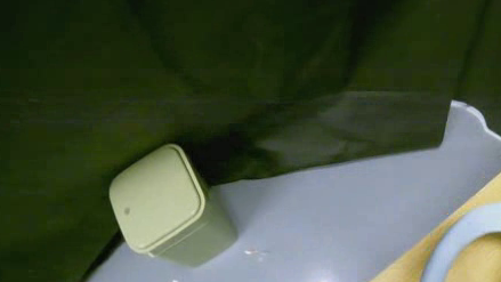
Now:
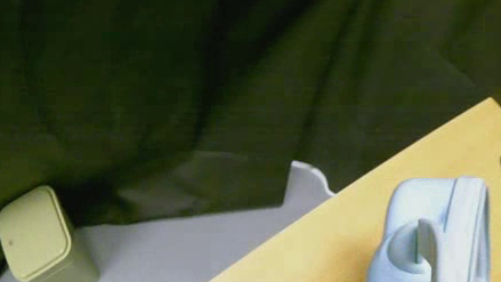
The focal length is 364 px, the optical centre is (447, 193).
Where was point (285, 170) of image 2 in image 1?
[445, 109]
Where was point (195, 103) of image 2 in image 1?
[348, 36]
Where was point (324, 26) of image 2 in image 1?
out of view
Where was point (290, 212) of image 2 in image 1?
[451, 154]
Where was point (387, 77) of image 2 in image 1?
out of view
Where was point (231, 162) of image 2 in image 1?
[388, 104]
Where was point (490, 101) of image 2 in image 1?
out of view
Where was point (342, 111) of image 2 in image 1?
out of view
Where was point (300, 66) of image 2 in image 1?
out of view
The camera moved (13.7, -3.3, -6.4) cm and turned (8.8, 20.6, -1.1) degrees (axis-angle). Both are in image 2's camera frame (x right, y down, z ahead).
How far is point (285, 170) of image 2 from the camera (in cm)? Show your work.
Same point in image 1: (445, 109)
Lens distortion: too large to triangulate
Estimated depth ~ 104.5 cm
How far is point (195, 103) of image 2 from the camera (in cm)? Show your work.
Same point in image 1: (348, 36)
Lens distortion: too large to triangulate
Estimated depth ~ 60.6 cm
